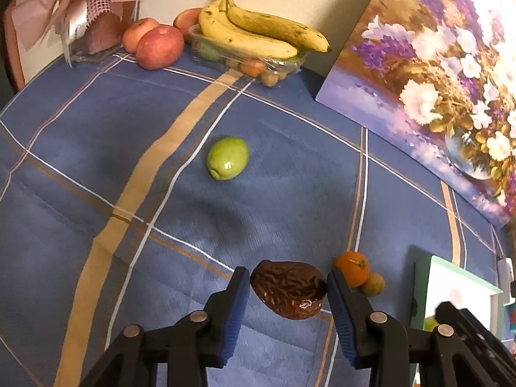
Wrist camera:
Q: Would you mind estimating how wide the green fruit at (228, 154) is? Answer in meters. Answer in JSON.
A: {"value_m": 0.039}
Q: i need the depth for the green fruit at (228, 154)
Answer in meters. Answer in JSON.
A: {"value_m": 0.206}
Q: Which is farther away in this picture, the wrinkled brown date at (291, 287) or the orange at (353, 263)? Answer in JSON.
A: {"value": "orange"}
